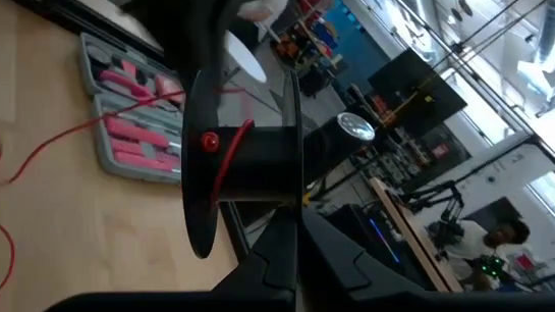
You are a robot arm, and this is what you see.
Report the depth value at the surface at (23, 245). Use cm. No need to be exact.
Its depth is about 28 cm.

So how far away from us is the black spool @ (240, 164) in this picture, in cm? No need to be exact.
The black spool @ (240, 164) sits about 12 cm away.

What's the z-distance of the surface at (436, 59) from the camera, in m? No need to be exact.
That's 4.61 m.

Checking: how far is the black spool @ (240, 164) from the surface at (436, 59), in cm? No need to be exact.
That's roughly 515 cm.

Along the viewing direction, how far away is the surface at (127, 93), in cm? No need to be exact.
Maybe 50 cm.

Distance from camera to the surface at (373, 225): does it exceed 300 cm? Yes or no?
no

